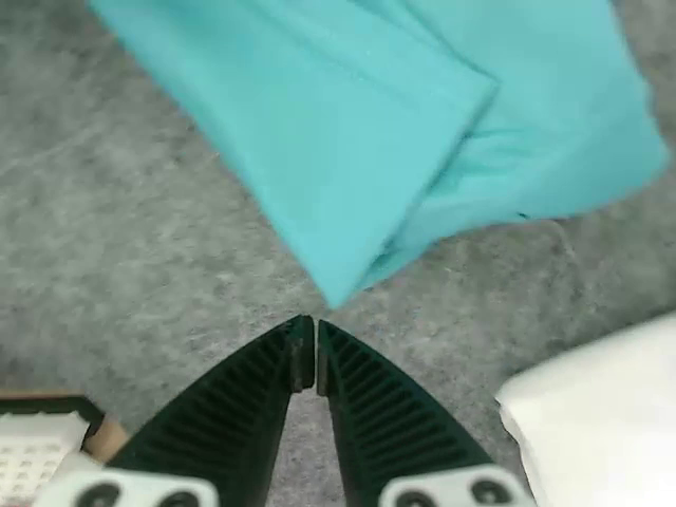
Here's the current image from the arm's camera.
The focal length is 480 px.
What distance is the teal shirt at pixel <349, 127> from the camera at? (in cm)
17.3 cm
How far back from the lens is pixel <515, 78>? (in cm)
17.1 cm
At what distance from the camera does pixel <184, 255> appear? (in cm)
19.5 cm
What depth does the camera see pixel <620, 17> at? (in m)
0.165 m
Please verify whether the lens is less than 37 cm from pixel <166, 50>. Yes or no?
yes
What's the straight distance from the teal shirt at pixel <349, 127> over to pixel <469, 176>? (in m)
0.047 m
